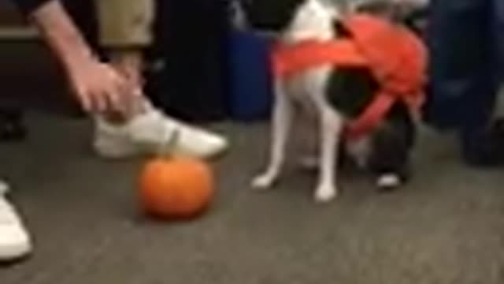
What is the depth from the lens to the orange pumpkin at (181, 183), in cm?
174.9
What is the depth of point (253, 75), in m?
2.33
